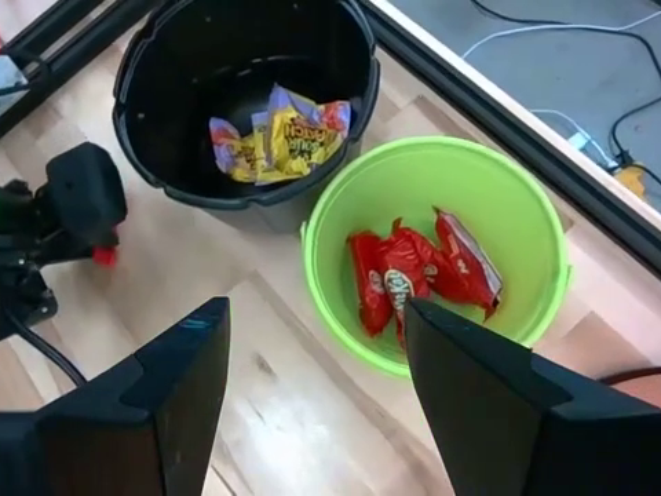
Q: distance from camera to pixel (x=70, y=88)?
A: Roughly 0.450 metres.
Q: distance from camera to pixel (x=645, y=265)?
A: Roughly 0.370 metres.
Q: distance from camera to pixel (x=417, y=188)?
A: Roughly 0.340 metres.
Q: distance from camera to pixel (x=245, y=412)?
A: Roughly 0.363 metres.
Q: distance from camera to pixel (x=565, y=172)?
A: Roughly 0.382 metres.
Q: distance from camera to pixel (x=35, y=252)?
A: Roughly 0.299 metres.
